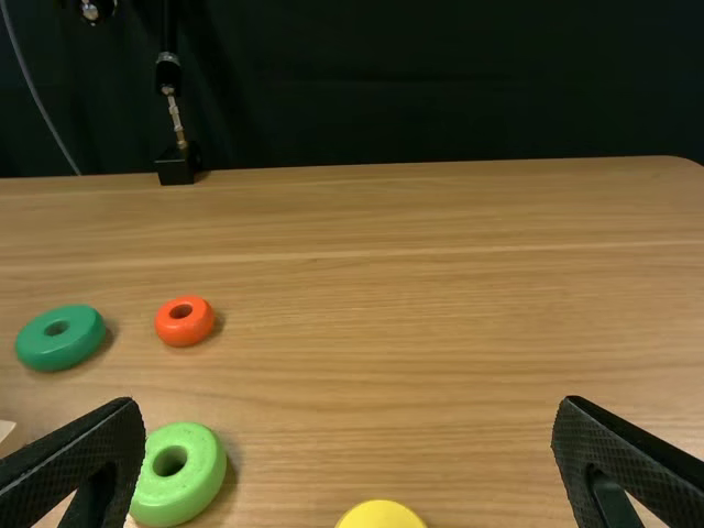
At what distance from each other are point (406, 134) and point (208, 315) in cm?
46.5

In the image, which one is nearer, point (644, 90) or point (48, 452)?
point (48, 452)

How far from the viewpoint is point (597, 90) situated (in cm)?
61.8

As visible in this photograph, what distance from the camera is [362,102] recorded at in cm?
64.5

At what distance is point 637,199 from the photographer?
0.487 meters

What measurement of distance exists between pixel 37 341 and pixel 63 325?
21 millimetres

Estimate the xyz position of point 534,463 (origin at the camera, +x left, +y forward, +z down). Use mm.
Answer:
(-104, 234, 109)

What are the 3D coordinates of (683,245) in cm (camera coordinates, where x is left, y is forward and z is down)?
(-32.5, 40.6, -1.9)

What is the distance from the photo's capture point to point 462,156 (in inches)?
26.83

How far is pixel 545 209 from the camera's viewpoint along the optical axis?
0.476m

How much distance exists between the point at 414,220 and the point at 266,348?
23.0 centimetres

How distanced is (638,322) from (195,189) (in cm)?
50.4

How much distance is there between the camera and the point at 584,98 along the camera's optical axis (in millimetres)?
625

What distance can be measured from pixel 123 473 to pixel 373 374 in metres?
0.216

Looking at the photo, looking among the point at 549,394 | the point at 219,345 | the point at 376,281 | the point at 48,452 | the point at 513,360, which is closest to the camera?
the point at 48,452

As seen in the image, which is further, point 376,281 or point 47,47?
point 47,47

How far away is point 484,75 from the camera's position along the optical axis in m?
0.616

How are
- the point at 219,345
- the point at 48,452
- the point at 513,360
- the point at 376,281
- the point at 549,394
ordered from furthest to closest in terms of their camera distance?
1. the point at 376,281
2. the point at 219,345
3. the point at 513,360
4. the point at 549,394
5. the point at 48,452

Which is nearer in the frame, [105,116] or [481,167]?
[481,167]

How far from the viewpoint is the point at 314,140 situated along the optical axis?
2.225 ft

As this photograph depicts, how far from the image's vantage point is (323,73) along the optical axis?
2.051 feet

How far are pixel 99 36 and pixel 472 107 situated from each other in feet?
1.801

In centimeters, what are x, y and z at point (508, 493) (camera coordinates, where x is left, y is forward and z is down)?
(-8.6, 22.1, 11.9)
